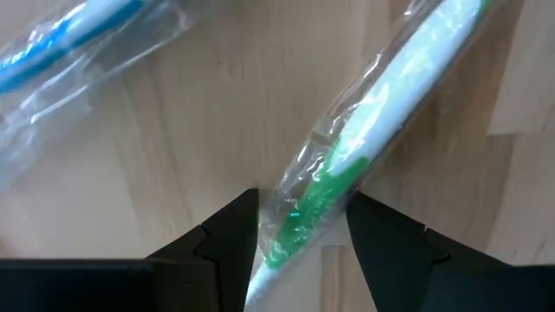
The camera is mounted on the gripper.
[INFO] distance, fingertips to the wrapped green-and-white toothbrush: 4.0cm
